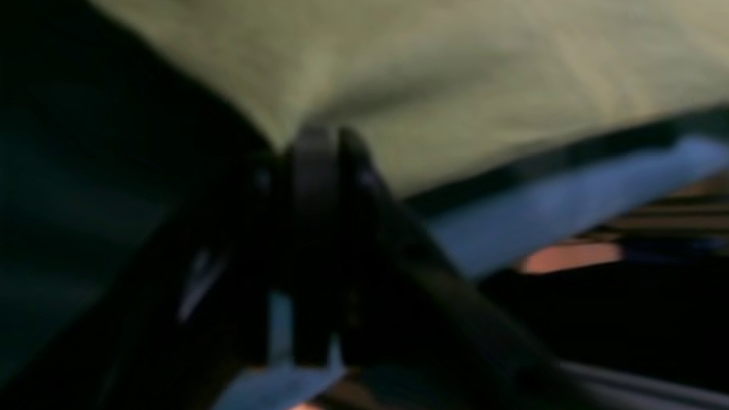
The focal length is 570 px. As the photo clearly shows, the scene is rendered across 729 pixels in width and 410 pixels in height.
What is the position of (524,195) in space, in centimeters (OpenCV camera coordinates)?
(7.4, -0.5, 27.5)

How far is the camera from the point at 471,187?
242 mm

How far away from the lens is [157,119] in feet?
0.523

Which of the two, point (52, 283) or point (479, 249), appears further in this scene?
point (479, 249)

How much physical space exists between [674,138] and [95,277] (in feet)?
1.159

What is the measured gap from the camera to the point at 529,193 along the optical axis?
0.278 m

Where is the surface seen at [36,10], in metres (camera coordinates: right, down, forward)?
(-0.087, -0.051, 0.141)

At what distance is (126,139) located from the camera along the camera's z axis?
156mm

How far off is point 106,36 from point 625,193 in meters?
0.294

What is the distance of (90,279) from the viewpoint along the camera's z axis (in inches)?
5.83

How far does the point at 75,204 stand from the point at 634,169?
12.14 inches

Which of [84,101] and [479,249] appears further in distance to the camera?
[479,249]

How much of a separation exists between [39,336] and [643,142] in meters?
0.330

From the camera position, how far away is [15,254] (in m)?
0.136

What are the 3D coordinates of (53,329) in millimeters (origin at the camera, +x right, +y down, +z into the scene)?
(-82, 33, 141)

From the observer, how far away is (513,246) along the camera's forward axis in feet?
0.896

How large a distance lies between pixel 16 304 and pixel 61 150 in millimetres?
42

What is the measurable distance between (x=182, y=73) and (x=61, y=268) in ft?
0.210

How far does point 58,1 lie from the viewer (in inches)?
5.69

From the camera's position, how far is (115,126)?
154mm
